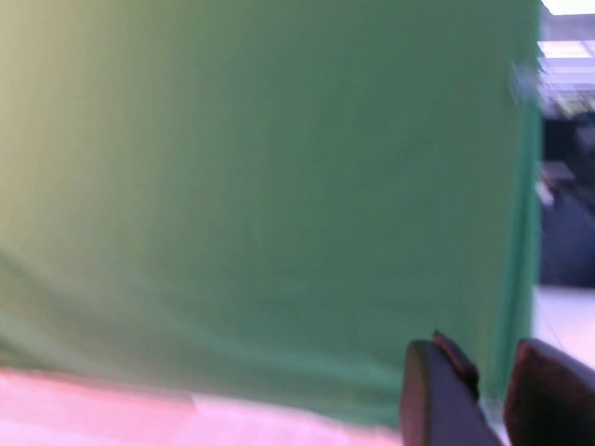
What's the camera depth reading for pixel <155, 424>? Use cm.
73.2 cm
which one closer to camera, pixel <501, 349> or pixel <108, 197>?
Pixel <501, 349>
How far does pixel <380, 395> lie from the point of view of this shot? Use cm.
72.1 cm
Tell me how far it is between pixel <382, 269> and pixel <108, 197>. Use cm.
38.4 cm
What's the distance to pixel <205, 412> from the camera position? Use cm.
76.7 cm
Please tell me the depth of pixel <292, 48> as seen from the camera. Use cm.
67.7 cm
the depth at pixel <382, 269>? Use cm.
69.4 cm
